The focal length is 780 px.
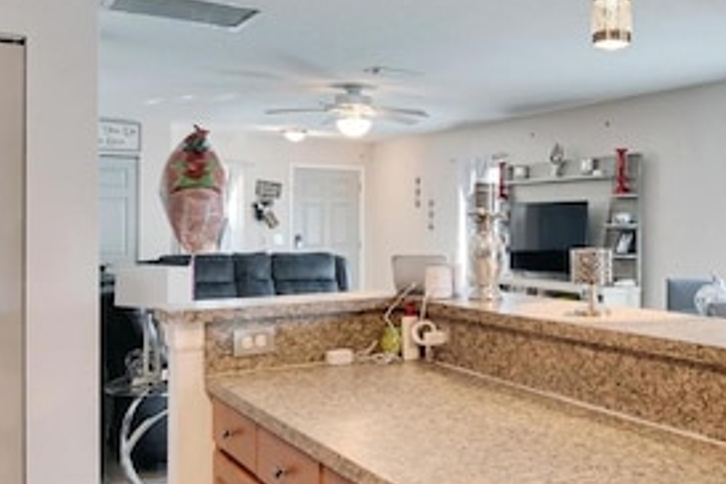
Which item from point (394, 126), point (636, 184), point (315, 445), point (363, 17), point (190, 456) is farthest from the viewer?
point (394, 126)

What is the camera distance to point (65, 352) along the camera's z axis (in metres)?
3.51

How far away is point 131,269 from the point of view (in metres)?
3.24

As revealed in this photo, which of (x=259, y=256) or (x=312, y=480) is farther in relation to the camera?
(x=259, y=256)

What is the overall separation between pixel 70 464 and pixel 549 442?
2493 mm

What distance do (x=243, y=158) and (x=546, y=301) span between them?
26.2 ft

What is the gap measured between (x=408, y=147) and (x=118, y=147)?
10.4ft

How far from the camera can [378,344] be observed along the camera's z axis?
8.74 ft

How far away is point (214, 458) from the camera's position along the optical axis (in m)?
2.44

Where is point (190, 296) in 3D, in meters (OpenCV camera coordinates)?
(-0.56, 0.19, 2.93)

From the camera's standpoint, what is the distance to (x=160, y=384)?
381 cm

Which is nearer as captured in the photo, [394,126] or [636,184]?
[636,184]

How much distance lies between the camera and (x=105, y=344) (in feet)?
15.4

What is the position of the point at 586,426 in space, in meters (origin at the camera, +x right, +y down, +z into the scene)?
(0.50, 0.41, 1.68)

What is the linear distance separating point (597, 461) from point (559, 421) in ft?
0.97

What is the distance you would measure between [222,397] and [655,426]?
1233 mm

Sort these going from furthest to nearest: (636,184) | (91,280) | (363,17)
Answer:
(636,184)
(363,17)
(91,280)

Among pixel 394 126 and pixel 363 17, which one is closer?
pixel 363 17

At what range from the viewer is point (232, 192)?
982cm

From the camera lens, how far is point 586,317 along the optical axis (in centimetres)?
200

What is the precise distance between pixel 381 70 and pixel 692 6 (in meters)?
2.50

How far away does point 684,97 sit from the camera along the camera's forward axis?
5850 mm

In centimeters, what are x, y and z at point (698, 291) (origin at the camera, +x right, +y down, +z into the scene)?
(230, 34, 504)
